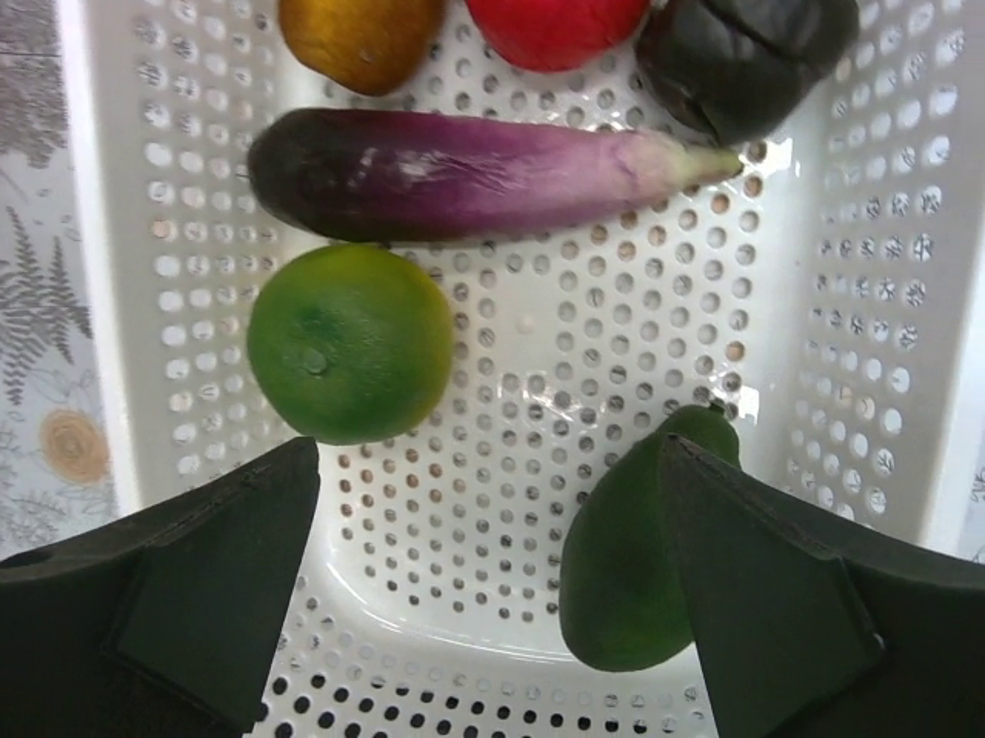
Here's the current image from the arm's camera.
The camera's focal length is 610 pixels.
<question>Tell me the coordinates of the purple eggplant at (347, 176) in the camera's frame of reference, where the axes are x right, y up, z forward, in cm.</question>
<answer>[-4.8, 6.6, 19.8]</answer>
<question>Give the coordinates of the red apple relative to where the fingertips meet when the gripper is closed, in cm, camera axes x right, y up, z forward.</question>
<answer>[1.5, 11.9, 2.6]</answer>
